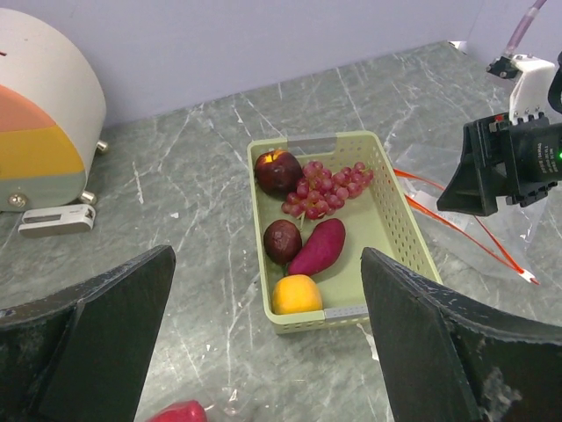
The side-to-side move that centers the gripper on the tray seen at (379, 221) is 15.4 cm right.
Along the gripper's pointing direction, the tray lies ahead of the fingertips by 26.3 cm.
